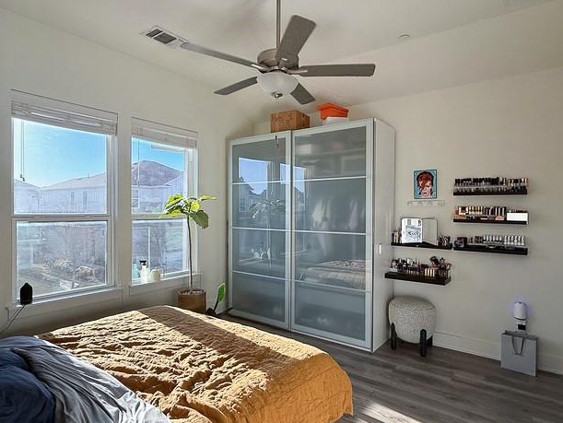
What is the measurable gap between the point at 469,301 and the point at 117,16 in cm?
404

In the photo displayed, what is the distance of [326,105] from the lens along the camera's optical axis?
375cm

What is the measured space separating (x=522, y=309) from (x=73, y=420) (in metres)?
3.40

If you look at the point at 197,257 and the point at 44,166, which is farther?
the point at 197,257

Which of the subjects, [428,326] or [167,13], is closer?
[167,13]

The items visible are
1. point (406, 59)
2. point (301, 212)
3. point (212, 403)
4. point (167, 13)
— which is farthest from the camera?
point (301, 212)

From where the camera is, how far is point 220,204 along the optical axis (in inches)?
171

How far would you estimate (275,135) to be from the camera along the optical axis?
3982 mm

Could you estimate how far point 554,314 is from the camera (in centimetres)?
294

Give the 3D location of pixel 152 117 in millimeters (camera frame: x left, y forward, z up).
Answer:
(1341, 3513, 977)

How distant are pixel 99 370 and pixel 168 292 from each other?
83.9 inches

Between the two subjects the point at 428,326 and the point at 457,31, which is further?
the point at 428,326

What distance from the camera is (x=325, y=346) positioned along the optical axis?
348cm

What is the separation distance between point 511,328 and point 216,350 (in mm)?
2801

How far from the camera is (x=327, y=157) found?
365 cm

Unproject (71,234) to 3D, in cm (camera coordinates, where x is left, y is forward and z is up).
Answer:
(186, 299, -20)

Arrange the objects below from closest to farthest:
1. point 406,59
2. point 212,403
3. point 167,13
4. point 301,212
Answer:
1. point 212,403
2. point 167,13
3. point 406,59
4. point 301,212

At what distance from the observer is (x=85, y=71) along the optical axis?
297 centimetres

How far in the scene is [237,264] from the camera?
4335 mm

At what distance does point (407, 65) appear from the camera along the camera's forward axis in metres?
3.19

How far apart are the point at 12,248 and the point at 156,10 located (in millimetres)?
2095

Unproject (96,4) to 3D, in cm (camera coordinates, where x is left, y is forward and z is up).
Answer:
(134, 246, 150)

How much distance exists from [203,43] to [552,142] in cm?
321
